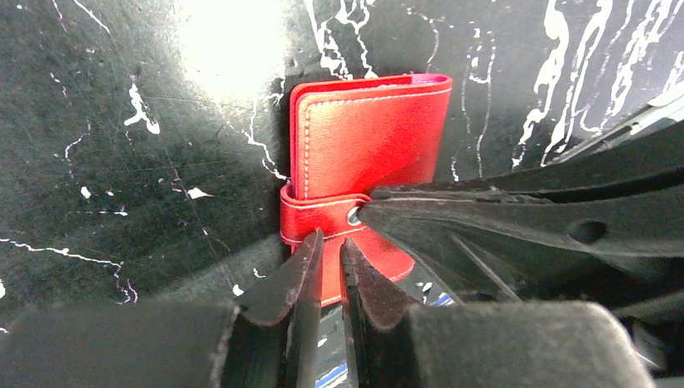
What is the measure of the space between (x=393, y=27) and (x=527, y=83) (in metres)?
0.112

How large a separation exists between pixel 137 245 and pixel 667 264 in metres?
0.166

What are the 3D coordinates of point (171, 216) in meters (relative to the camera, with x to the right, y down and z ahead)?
(-0.063, 0.008, 0.131)

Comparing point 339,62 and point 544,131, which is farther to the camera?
point 544,131

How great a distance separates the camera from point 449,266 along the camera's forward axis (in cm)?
14.8

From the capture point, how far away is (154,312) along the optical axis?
0.033 m

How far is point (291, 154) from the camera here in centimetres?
13.9

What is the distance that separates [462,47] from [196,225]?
14.5cm

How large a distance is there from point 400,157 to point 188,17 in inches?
3.81

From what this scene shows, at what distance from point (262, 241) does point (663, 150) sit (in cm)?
14.4

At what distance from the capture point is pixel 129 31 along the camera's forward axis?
0.327 feet

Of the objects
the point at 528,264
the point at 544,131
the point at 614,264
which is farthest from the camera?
the point at 544,131

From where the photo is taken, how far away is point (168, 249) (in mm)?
136

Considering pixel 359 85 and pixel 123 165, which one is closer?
pixel 123 165

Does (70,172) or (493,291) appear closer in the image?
(70,172)

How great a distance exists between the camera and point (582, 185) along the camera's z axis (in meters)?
0.115

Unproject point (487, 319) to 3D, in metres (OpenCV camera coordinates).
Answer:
(0.013, 0.012, 0.033)

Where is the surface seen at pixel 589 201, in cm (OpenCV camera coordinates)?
(7.9, 0.2, 11.5)

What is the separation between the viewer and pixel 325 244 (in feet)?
0.524

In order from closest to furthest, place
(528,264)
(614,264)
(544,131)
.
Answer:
1. (614,264)
2. (528,264)
3. (544,131)

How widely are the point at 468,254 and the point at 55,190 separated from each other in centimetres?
14.1

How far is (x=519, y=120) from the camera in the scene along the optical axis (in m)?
0.227

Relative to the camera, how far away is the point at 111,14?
0.314 feet
